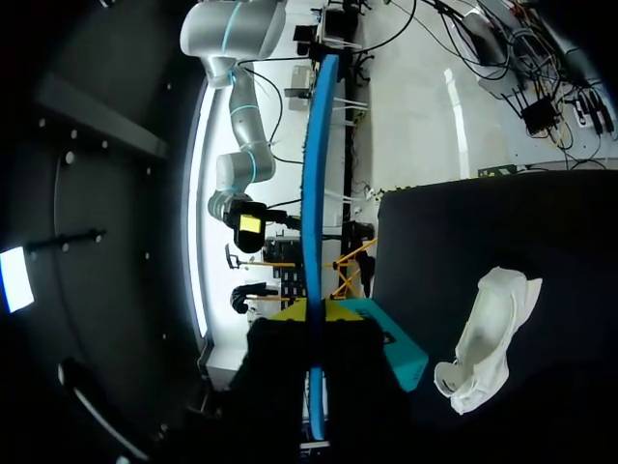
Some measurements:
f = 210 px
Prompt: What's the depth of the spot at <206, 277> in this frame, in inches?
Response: About 119.6 inches from the camera.

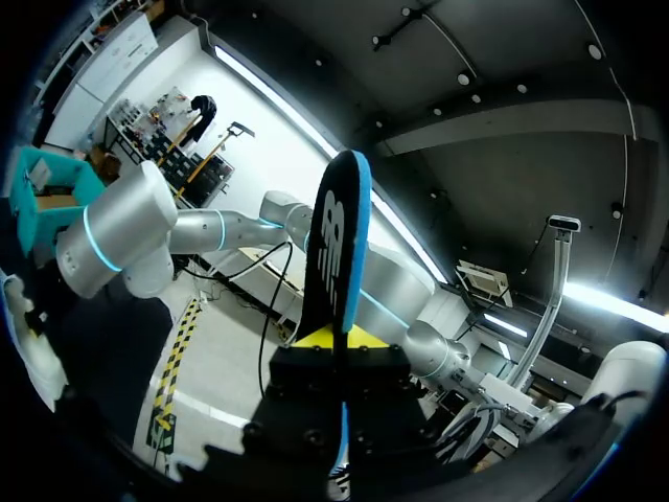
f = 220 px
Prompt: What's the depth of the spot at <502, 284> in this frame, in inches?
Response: About 107.2 inches from the camera.

